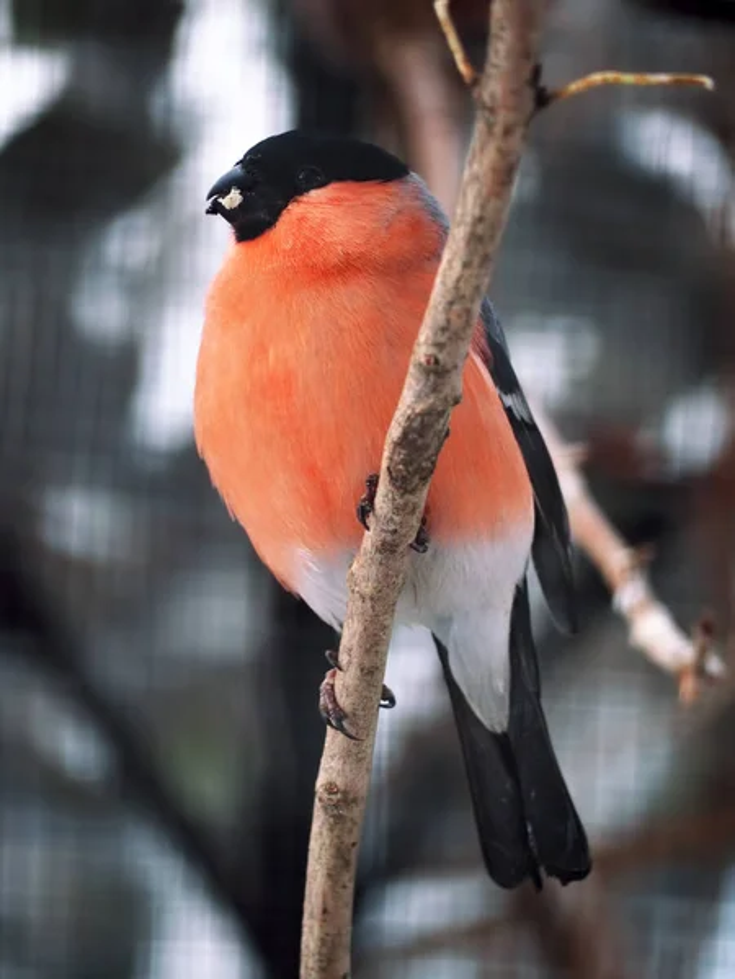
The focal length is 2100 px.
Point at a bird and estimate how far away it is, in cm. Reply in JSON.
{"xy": [325, 451], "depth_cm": 37.0}
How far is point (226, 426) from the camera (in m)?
0.377
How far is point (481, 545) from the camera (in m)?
0.397
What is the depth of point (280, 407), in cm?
36.8
